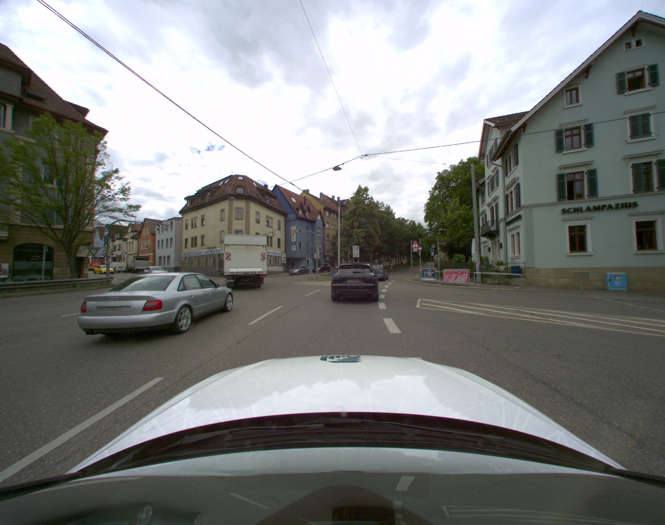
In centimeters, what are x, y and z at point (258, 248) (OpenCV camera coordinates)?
(-496, -81, 1563)

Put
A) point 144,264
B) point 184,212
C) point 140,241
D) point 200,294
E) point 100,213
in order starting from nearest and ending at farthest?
point 200,294
point 100,213
point 184,212
point 144,264
point 140,241

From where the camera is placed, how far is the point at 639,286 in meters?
15.0

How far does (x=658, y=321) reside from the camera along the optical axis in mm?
6844

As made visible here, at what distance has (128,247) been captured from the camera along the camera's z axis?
61619mm

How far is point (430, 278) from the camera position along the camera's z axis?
774 inches

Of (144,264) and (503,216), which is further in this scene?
(144,264)

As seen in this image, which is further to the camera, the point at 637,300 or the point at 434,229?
the point at 434,229

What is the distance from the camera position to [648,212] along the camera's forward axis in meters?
14.8

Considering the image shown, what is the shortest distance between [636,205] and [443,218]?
2482 centimetres

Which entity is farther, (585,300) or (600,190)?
(600,190)

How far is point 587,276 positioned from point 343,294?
17213mm

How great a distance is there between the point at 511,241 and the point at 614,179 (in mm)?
6819

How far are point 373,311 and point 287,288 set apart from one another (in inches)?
411

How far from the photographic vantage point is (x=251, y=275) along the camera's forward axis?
17169 mm

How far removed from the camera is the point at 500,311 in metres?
8.07

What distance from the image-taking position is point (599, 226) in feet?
52.1

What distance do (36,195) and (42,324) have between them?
1698 centimetres

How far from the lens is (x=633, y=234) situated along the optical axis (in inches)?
597

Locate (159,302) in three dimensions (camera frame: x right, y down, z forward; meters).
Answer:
(-3.51, 0.81, 4.90)

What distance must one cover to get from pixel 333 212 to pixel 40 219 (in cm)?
4789

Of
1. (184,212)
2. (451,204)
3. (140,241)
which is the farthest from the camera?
(140,241)

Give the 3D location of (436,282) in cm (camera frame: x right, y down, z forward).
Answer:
(808, 171, 2034)
